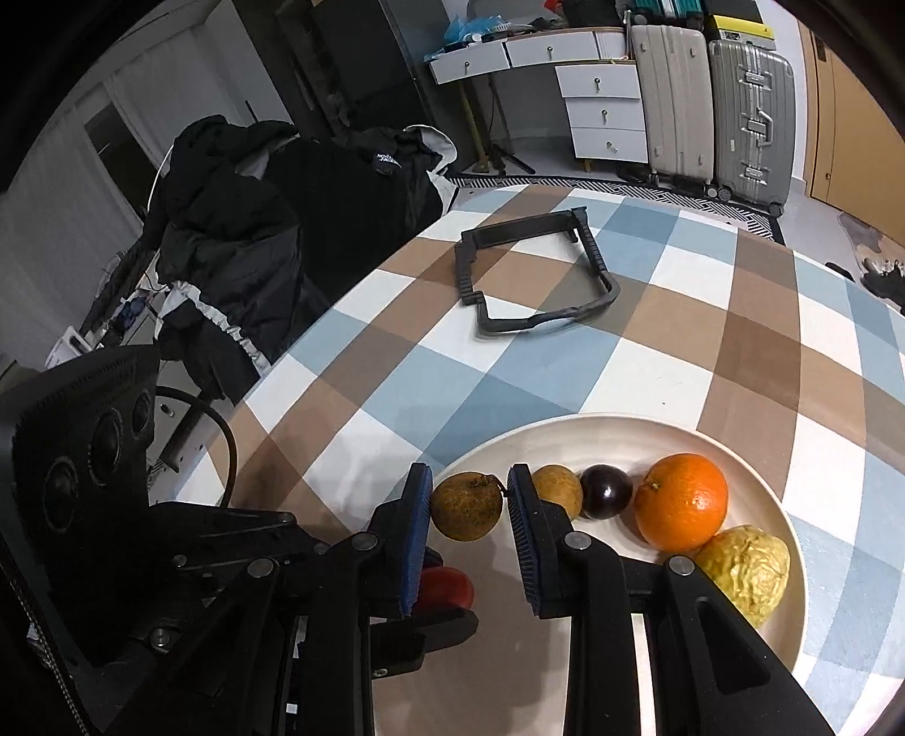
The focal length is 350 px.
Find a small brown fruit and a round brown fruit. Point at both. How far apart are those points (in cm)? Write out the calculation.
Small brown fruit: pixel (563, 490), depth ≈ 13.7 cm
Round brown fruit: pixel (466, 507), depth ≈ 11.2 cm
Offset in the image plane ≈ 4.0 cm
Depth offset = 13.7 - 11.2 = 2.5 cm
Total distance = √(offset in the image plane² + depth offset²) = √(4.0² + 2.5²) = 4.7 cm
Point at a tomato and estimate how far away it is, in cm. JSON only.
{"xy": [447, 586], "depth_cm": 11.7}
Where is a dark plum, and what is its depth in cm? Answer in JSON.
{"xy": [607, 492], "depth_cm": 13.5}
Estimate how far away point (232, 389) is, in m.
0.572
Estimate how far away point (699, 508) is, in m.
0.103
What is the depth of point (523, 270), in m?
0.278
